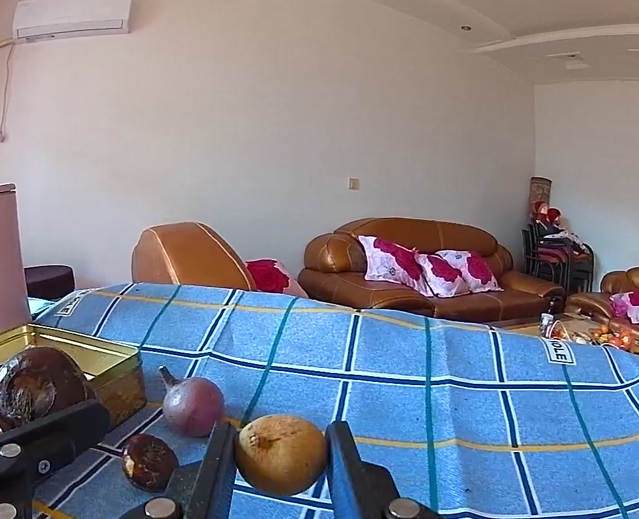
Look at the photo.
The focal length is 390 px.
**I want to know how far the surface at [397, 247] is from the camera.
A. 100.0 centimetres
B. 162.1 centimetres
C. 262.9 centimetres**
C.

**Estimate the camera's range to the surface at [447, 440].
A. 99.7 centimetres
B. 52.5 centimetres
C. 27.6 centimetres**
C.

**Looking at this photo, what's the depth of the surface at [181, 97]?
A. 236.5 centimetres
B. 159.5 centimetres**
A.

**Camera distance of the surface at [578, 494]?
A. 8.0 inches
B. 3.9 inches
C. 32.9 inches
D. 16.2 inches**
A.

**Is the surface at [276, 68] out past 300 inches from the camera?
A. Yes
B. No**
B.

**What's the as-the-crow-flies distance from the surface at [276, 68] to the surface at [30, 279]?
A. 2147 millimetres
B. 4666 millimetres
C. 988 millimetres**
A.

